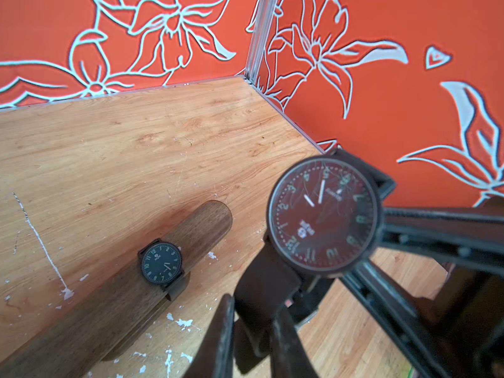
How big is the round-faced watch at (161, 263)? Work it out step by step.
Real size: about 4.2 cm
Edges: (148, 245), (174, 280)
Size in pixels = sqrt((174 - 148)^2 + (280 - 245)^2) = 44 px
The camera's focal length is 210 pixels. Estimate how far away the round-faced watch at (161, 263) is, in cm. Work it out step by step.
Distance from the camera = focal length * real size / size in pixels = 210 * 4.2 / 44 = 20.0 cm
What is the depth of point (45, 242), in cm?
27.5
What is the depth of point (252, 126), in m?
0.42
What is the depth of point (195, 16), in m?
0.47
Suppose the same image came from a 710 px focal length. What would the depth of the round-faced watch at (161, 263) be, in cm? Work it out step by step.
Distance from the camera = focal length * real size / size in pixels = 710 * 4.2 / 44 = 67.8 cm
